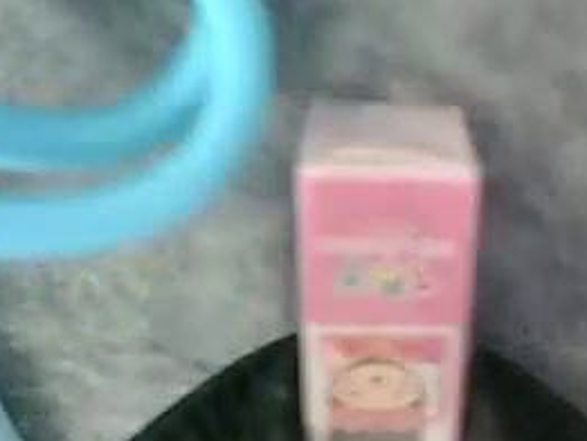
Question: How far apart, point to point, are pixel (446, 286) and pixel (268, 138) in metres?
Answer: 0.026 metres.

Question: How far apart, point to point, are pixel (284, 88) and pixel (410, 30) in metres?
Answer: 0.016 metres.

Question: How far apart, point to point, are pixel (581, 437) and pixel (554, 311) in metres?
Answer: 0.019 metres.

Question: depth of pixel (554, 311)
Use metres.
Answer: 0.122 metres.

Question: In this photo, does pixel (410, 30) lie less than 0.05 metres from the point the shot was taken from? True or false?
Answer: False.

